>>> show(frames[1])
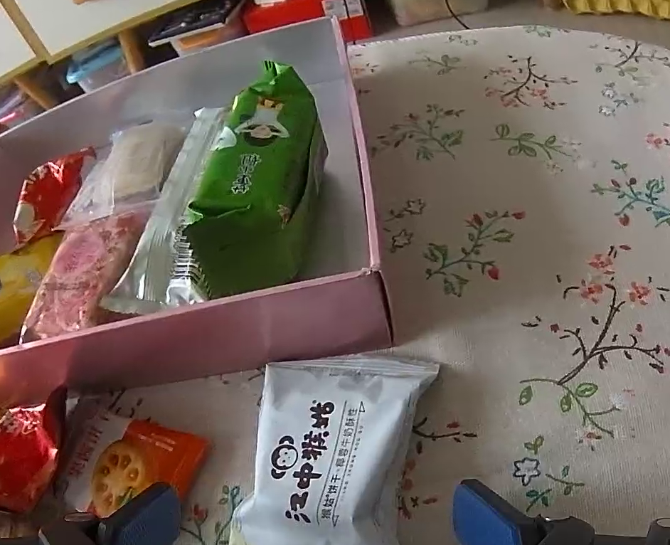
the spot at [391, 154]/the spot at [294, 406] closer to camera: The spot at [294, 406].
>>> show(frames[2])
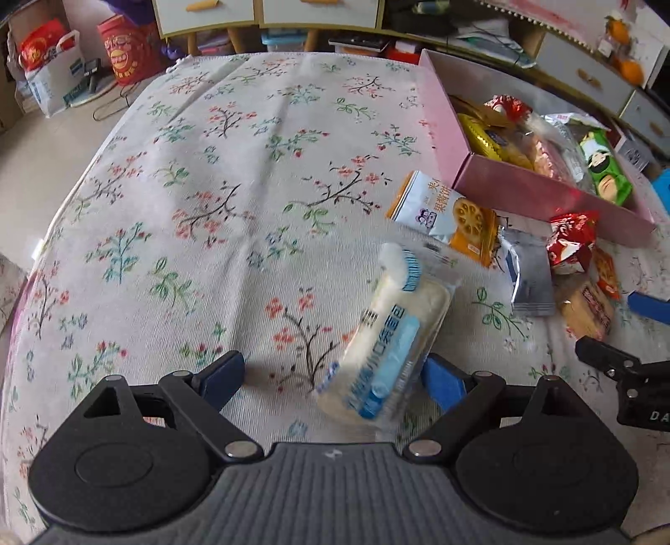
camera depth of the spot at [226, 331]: 159 millimeters.
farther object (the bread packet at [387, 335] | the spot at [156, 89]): The spot at [156, 89].
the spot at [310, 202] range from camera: 202 millimeters.
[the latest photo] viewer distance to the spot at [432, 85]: 235 millimeters.
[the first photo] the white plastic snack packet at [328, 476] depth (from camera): 154 millimeters.
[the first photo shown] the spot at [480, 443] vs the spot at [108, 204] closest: The spot at [480, 443].
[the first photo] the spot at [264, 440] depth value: 170 millimeters.
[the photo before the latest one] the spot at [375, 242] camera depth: 170 millimeters.
